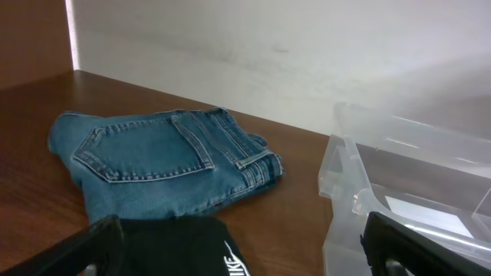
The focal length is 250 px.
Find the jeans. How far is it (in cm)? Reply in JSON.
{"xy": [164, 165], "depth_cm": 31.1}
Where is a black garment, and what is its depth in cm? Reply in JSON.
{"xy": [185, 245], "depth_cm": 24.5}
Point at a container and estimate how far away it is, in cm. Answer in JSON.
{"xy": [406, 169], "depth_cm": 44.7}
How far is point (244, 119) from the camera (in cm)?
60.7
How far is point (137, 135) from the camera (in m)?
0.346
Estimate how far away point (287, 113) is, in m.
0.619
